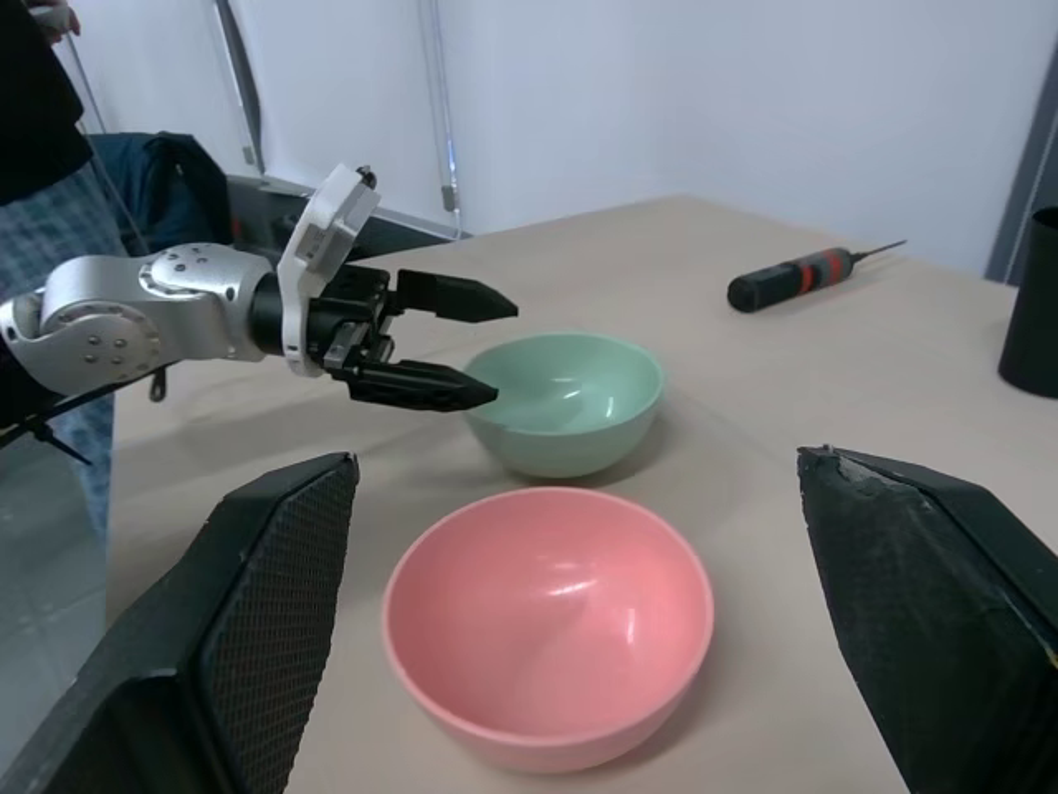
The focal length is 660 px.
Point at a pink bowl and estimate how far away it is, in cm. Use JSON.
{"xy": [556, 619], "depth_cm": 30.3}
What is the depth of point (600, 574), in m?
0.315
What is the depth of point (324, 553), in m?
0.086
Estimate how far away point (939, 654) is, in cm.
6.7
